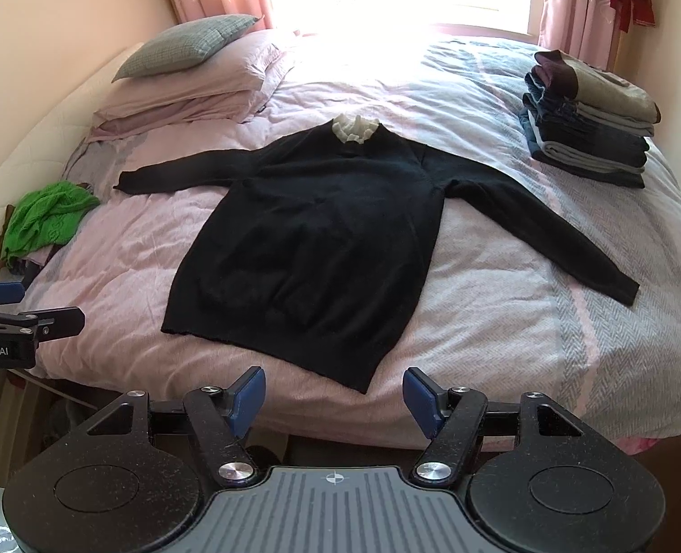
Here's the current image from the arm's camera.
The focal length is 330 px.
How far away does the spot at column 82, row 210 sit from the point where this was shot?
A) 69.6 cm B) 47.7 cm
A) 69.6 cm
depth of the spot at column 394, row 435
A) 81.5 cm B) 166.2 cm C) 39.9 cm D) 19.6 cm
C) 39.9 cm
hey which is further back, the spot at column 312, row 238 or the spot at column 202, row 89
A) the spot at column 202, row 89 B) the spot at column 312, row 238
A) the spot at column 202, row 89
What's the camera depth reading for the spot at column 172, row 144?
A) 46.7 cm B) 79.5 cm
B) 79.5 cm
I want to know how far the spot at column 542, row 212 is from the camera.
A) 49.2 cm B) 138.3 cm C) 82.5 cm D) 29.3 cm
A) 49.2 cm
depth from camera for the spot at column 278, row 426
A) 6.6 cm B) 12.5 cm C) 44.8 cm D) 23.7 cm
C) 44.8 cm
